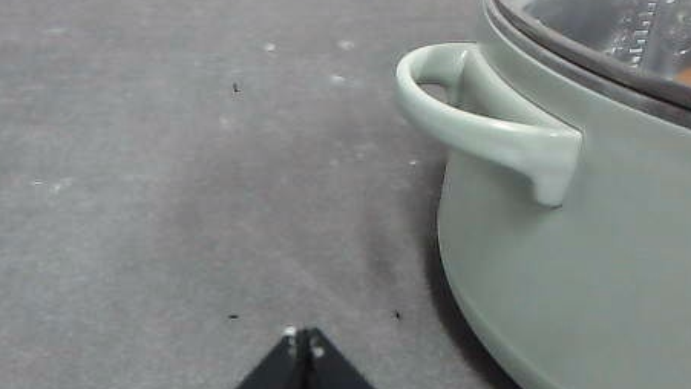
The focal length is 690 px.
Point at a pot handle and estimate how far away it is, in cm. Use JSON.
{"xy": [540, 146], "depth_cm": 19.6}
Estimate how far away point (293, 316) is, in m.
0.304
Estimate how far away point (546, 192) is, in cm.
20.7
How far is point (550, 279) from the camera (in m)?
0.222
